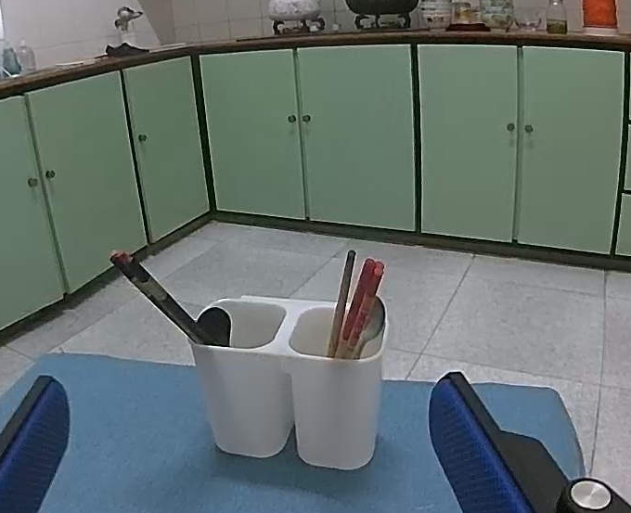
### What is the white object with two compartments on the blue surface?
A utensil holder

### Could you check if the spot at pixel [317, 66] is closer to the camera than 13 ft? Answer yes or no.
yes

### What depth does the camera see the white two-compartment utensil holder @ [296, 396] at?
around 1.4 ft

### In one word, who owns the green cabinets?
Unknown

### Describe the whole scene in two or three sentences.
A white utensil holder with two compartments stands on a blue surface, holding a few utensils. Behind it is a pale tiled floor and a row of light green cabinets under a counter with various containers on it. Parts of a blue and black gripper show at the lower left and right.

